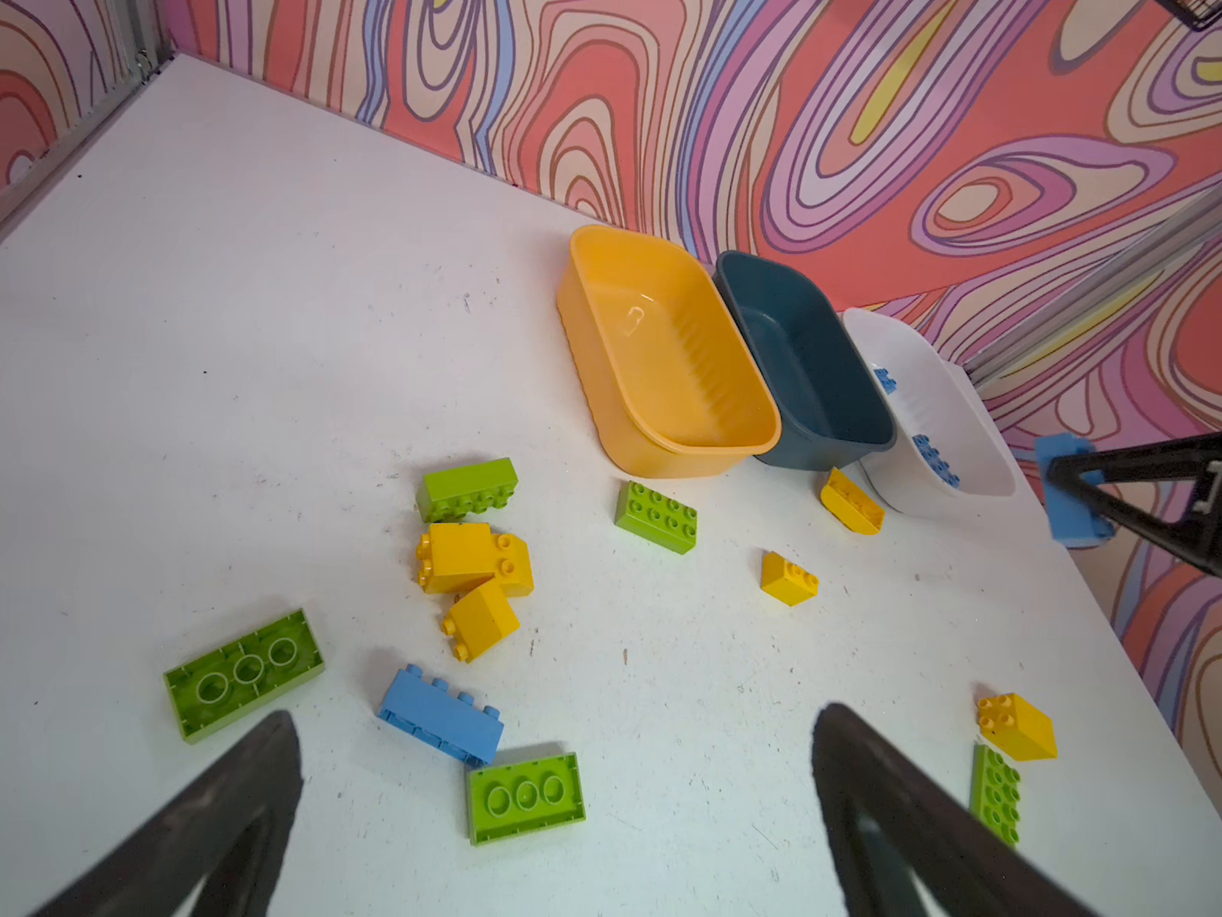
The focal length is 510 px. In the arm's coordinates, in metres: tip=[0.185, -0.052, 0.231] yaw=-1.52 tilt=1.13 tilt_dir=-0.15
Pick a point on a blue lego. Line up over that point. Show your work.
Blue lego: pixel (445, 720)
Going straight down, the gripper lands at: (372, 812)
Error right in the picture ≈ 0.026 m
Error up in the picture ≈ 0.037 m
Picture right, in the arm's axes = (cos(yaw), sin(yaw)) = (cos(-1.52), sin(-1.52)) = (0.051, -0.999)
Picture up, in the arm's axes = (-sin(yaw), cos(yaw)) = (0.999, 0.051)
Move = error right × picture right + error up × picture up = 0.026 × (0.051, -0.999) + 0.037 × (0.999, 0.051) = (0.038, -0.024) m
Target = tip + move = (0.185, -0.052) + (0.038, -0.024) = (0.223, -0.076) m
Distance to move = √(0.038² + (-0.024)²) = 0.045 m
Lined up before moving (within 0.02 m)? 0.045 ≥ 0.02, so no
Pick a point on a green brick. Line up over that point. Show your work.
Green brick: pixel (272, 660)
Going straight down, the gripper lands at: (372, 812)
Error right in the picture ≈ -0.064 m
Error up in the picture ≈ 0.059 m
Picture right, in the arm's axes = (cos(yaw), sin(yaw)) = (cos(-1.52), sin(-1.52)) = (0.051, -0.999)
Picture up, in the arm's axes = (-sin(yaw), cos(yaw)) = (0.999, 0.051)
Move = error right × picture right + error up × picture up = -0.064 × (0.051, -0.999) + 0.059 × (0.999, 0.051) = (0.056, 0.067) m
Target = tip + move = (0.185, -0.052) + (0.056, 0.067) = (0.241, 0.015) m
Distance to move = √(0.056² + 0.067²) = 0.087 m
Lined up before moving (within 0.02 m)? 0.087 ≥ 0.02, so no
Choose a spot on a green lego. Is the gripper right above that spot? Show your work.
Green lego: pixel (654, 517)
Going straight down, the gripper lands at: (372, 812)
Error right in the picture ≈ 0.176 m
Error up in the picture ≈ 0.182 m
Picture right, in the arm's axes = (cos(yaw), sin(yaw)) = (cos(-1.52), sin(-1.52)) = (0.051, -0.999)
Picture up, in the arm's axes = (-sin(yaw), cos(yaw)) = (0.999, 0.051)
Move = error right × picture right + error up × picture up = 0.176 × (0.051, -0.999) + 0.182 × (0.999, 0.051) = (0.191, -0.167) m
Target = tip + move = (0.185, -0.052) + (0.191, -0.167) = (0.376, -0.219) m
Distance to move = √(0.191² + (-0.167)²) = 0.254 m
Lined up (within 0.02 m)? 0.254 ≥ 0.02, so no
